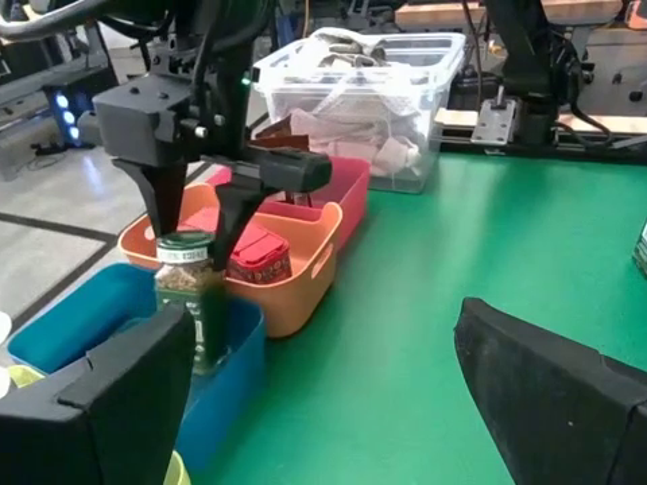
Query: Would cropping away the left half of the photo leave the part of the blue bin seen at column 126, row 338 in it?
Result: no
Query: Starting from the centre of the picture, which direction leads away from the blue bin seen at column 126, row 338, left or right?
Result: right
